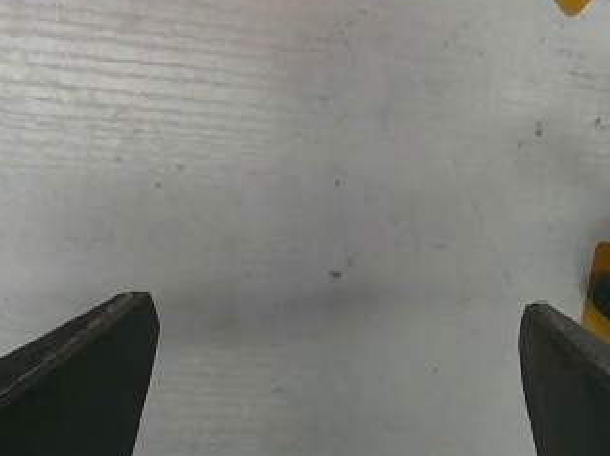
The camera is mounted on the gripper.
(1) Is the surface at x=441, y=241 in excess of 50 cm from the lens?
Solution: Nope.
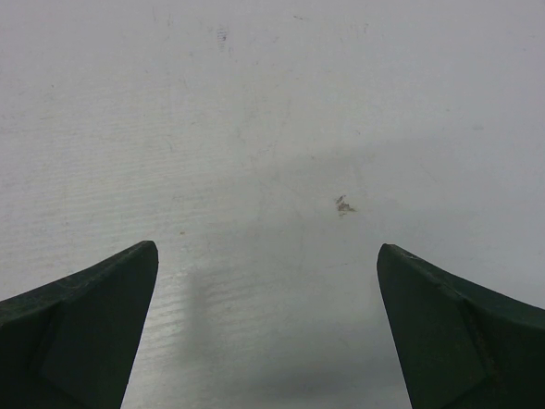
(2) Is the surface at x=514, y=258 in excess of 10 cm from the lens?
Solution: Yep.
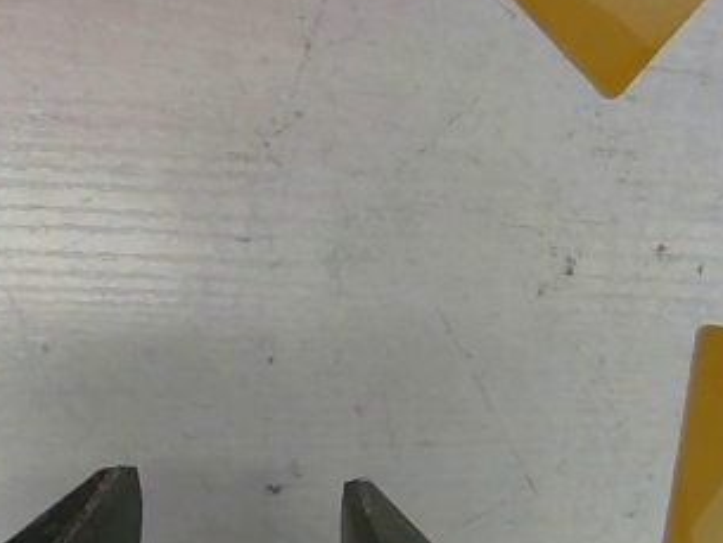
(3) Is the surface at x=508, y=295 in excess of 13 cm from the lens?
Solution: Yep.
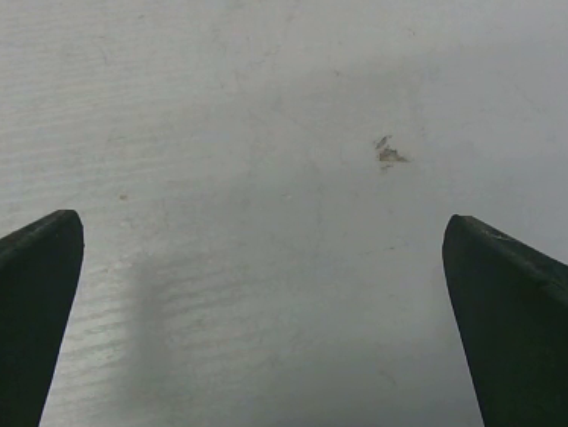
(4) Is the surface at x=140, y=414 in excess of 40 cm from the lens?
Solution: Nope.
